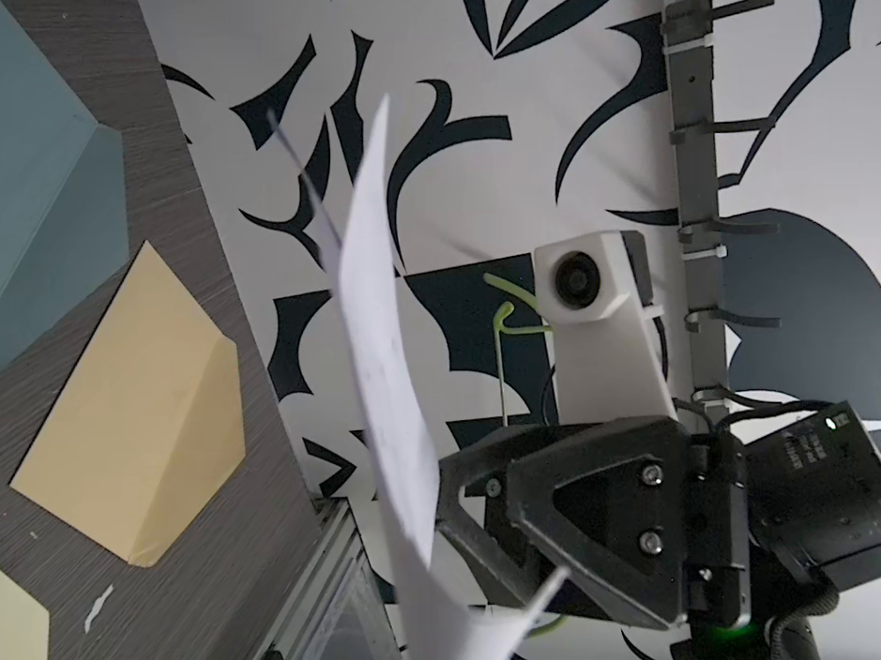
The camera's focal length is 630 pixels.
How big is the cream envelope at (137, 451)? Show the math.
Physical span: about 21.4 cm
Edge pixels: (90, 537), (210, 320)
Span in pixels = sqrt((210 - 90)^2 + (537 - 320)^2) = 248 px
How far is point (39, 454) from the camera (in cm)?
41.5
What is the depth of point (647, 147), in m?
0.546
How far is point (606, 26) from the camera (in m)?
0.518
